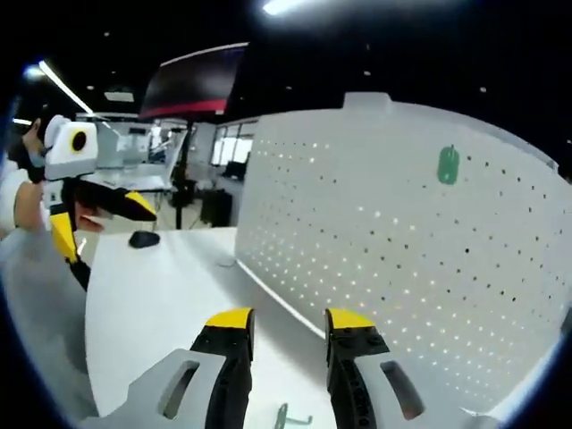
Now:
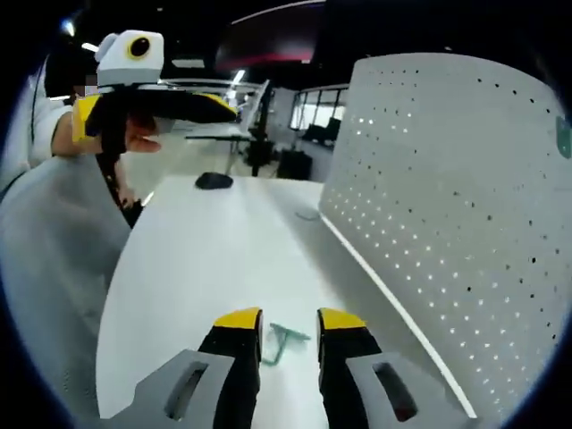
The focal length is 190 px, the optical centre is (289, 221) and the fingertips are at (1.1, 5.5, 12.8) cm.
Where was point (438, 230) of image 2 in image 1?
[346, 257]
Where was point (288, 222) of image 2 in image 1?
[211, 273]
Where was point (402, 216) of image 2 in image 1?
[312, 250]
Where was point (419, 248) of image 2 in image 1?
[331, 276]
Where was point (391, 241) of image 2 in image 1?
[305, 274]
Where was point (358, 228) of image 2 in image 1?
[274, 267]
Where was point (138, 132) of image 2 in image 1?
[85, 212]
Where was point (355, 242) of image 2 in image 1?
[271, 281]
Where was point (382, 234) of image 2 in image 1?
[295, 269]
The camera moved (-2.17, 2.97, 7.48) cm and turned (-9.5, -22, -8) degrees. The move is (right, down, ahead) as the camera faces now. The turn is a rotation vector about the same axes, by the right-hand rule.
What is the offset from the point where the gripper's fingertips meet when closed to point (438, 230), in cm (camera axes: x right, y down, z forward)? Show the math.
Same point in image 1: (346, 257)
Lens distortion: too large to triangulate
Depth by eye ≈ 17.7 cm
Right of the camera ≈ 18.0 cm
Down from the camera ≈ 1.0 cm
Offset = (right, down, depth) − fingertips = (18.0, 1.0, 17.7) − (1.1, 5.5, 12.8) = (16.9, -4.5, 4.9) cm
Between the fingers? no
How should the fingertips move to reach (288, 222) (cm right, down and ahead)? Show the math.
Same point in image 1: (211, 273)
Lens distortion: too large to triangulate
Depth by eye ≈ 38.1 cm
Right of the camera = (x − centre x) × depth / focal length = (288 − 289) × 38.1 / 190 = -0.2 cm
Down from the camera = (y − centre y) × depth / focal length = (222 − 221) × 38.1 / 190 = 0.2 cm
Offset = (right, down, depth) − fingertips = (-0.2, 0.2, 38.1) − (1.1, 5.5, 12.8) = (-1.3, -5.3, 25.3) cm
Between the fingers? no
